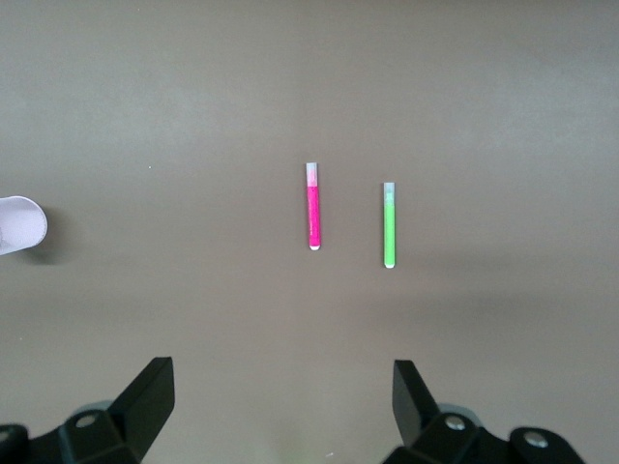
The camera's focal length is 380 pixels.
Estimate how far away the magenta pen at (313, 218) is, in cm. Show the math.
Physical size ≈ 13.3 cm
Endpoints: (312, 162), (315, 249)
Size in the image = √((315 − 312)² + (249 − 162)²) = 87 px
Distance = focal length × physical size / size in the image = 380 × 13.3 / 87 = 58.1 cm
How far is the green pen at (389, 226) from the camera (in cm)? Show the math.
Physical size ≈ 13.3 cm
Endpoints: (389, 182), (389, 268)
Size in the image = 268 − 182 = 86 px
Distance = focal length × physical size / size in the image = 380 × 13.3 / 86 = 58.8 cm
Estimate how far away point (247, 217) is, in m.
0.58
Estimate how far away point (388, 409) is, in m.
0.63
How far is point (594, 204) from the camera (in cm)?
57.3
